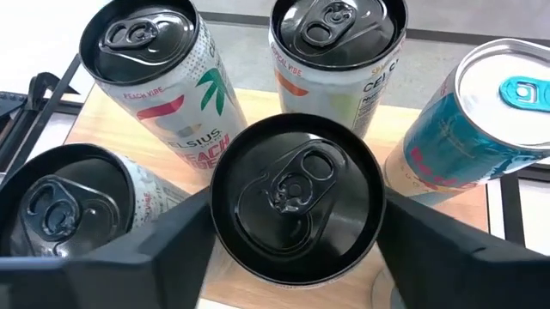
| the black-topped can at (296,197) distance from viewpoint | 3 inches |
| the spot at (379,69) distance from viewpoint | 4 inches |
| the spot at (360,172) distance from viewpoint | 4 inches |
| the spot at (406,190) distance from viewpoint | 8 inches |
